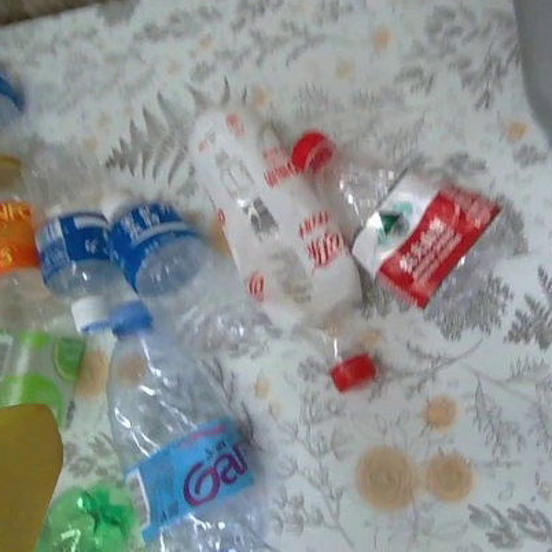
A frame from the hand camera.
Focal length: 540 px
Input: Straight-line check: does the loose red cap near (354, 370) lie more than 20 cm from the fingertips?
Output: Yes
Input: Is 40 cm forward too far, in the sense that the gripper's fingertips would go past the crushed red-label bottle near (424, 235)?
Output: Yes
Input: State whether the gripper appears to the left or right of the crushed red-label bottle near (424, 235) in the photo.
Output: Left
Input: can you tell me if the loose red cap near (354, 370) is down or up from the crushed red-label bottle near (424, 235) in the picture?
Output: Down
